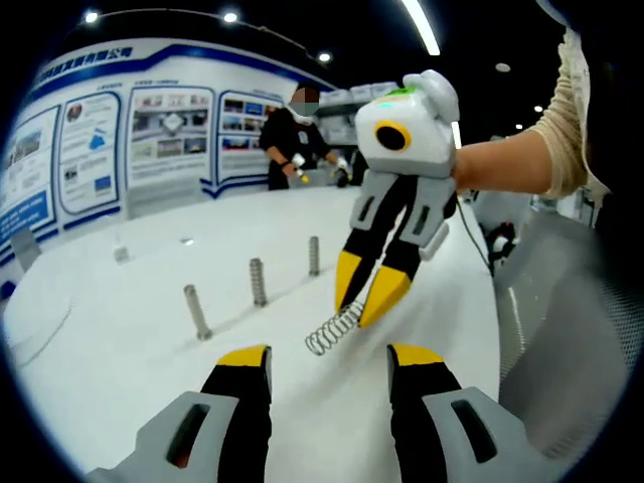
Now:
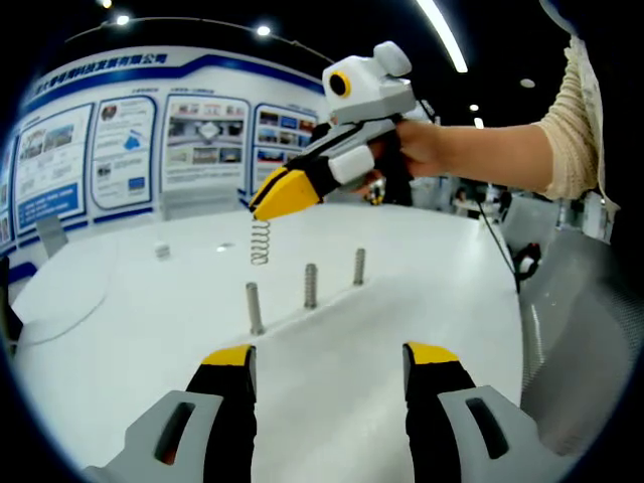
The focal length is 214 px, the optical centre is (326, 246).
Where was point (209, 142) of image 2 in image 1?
[173, 134]
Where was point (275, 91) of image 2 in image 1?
[240, 77]
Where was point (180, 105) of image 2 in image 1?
[144, 98]
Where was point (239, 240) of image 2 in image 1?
[199, 234]
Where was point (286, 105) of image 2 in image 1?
[251, 91]
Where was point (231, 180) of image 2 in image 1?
[197, 171]
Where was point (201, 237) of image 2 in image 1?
[161, 234]
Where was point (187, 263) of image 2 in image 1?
[145, 263]
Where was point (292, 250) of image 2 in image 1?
[249, 240]
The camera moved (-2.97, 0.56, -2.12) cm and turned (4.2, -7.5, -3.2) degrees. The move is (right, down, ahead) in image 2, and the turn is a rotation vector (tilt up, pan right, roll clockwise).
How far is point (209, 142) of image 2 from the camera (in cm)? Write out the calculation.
Match in image 1: (173, 134)
Lens distortion: too large to triangulate
Depth ≈ 172.0 cm
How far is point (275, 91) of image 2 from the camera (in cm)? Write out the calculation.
Match in image 1: (240, 77)
Lens distortion: too large to triangulate
Depth ≈ 200.6 cm
